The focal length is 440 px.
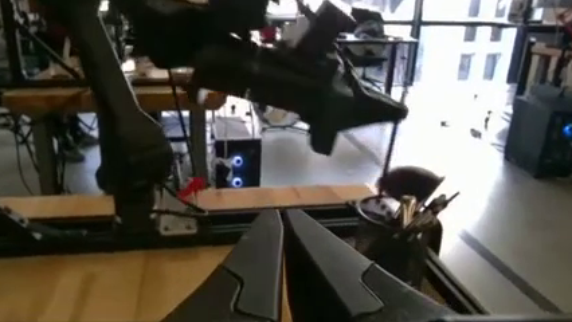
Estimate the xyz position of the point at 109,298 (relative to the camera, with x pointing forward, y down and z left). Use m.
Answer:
(0.480, 0.156, 0.201)

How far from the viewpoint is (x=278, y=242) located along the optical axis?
0.085 m

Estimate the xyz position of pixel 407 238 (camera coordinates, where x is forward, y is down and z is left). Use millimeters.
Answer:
(497, 85, -133)

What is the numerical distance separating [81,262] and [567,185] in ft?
10.637

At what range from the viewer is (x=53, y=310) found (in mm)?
455

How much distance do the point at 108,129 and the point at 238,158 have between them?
71.51 inches

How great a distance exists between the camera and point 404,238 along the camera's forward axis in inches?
19.60

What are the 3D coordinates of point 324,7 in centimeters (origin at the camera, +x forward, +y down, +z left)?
(39.1, -13.6, -3.3)

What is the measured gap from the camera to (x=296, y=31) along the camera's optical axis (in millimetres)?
406

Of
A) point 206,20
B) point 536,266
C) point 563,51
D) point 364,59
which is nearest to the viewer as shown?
point 206,20

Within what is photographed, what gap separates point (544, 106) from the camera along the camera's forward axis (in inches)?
120.23

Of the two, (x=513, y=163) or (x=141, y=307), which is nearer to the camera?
(x=141, y=307)

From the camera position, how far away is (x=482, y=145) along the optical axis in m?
3.739

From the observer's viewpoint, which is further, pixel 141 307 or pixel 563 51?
pixel 563 51

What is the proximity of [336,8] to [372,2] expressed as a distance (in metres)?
4.465

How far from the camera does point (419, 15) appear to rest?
459.3 centimetres

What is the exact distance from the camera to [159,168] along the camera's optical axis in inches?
21.75

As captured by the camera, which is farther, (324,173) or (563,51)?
(563,51)

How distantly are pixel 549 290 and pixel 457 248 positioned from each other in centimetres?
41.1

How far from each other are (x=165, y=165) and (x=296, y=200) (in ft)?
0.763

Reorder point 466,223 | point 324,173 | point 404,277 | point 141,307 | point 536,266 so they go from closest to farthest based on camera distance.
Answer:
1. point 141,307
2. point 404,277
3. point 536,266
4. point 466,223
5. point 324,173

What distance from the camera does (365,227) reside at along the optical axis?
0.526 metres

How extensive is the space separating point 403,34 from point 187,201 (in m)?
4.455
